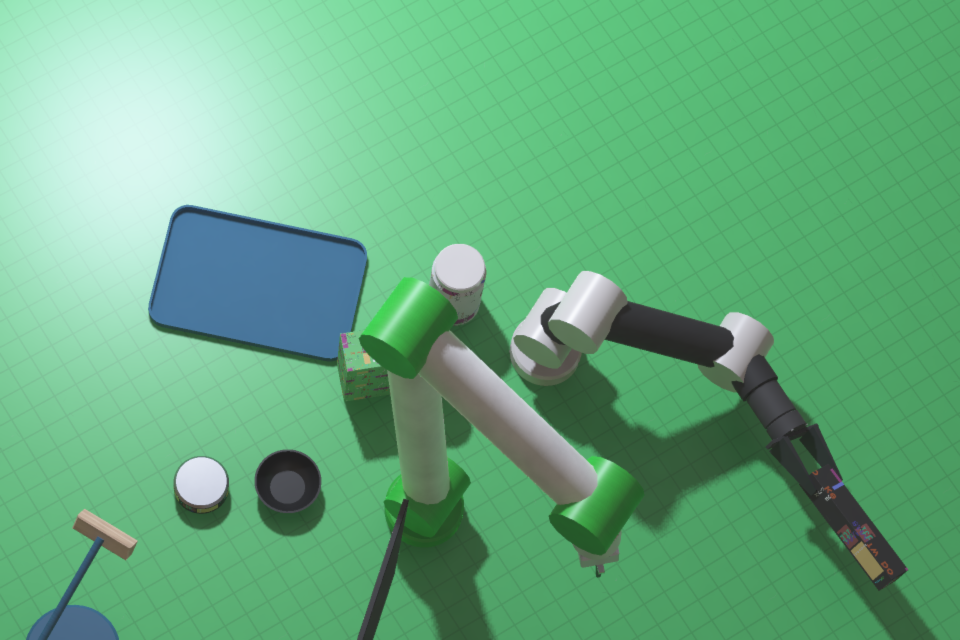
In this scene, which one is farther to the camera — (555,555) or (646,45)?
(646,45)

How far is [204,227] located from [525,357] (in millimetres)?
556

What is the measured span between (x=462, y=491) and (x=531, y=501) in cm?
15.4

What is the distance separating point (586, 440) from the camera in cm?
451.4

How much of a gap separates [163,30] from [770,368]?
114.6cm

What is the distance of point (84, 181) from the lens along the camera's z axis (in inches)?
181.29

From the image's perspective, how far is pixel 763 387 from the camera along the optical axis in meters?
4.420

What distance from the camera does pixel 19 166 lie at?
4605 mm

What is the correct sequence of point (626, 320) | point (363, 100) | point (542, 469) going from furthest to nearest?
point (363, 100), point (626, 320), point (542, 469)

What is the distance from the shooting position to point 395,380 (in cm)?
392.9

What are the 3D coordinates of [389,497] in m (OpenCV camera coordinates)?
(-0.136, 0.268, 4.334)

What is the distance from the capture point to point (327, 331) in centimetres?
454.2

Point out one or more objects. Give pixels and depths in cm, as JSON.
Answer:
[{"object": "jar", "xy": [460, 279], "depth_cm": 443.4}, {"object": "box", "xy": [359, 370], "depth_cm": 438.4}]

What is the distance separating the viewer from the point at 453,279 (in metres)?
4.433

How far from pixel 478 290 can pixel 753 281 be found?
0.480 meters

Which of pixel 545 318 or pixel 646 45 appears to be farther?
pixel 646 45

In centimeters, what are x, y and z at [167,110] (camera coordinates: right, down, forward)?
(-50.7, -34.0, 466.2)

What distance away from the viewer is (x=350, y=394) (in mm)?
4478
